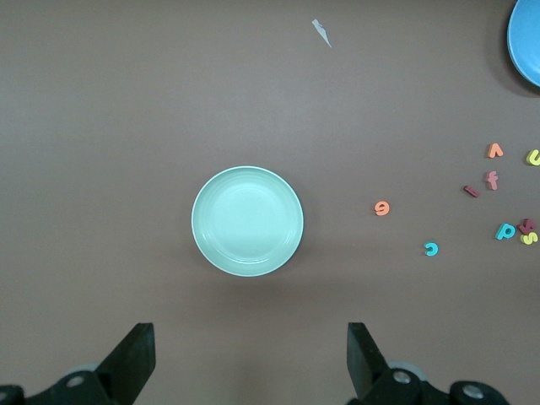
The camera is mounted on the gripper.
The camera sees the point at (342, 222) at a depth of 60 cm.
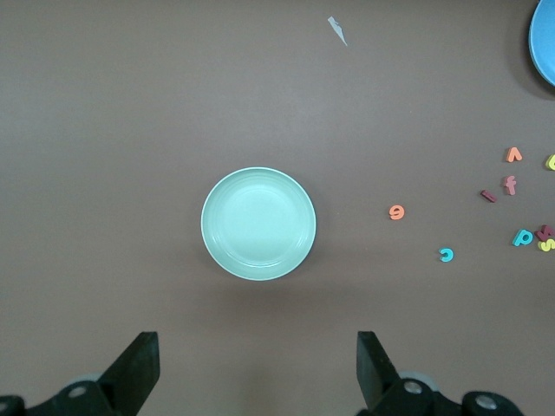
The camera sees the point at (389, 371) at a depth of 12 cm.
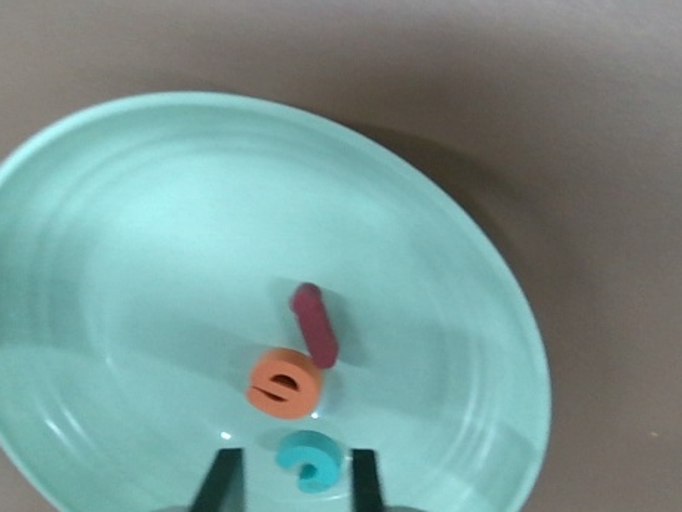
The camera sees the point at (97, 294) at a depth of 20 cm.
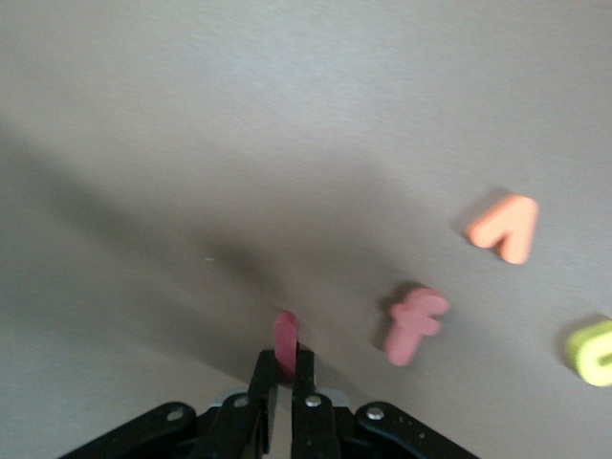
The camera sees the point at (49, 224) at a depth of 14 cm.
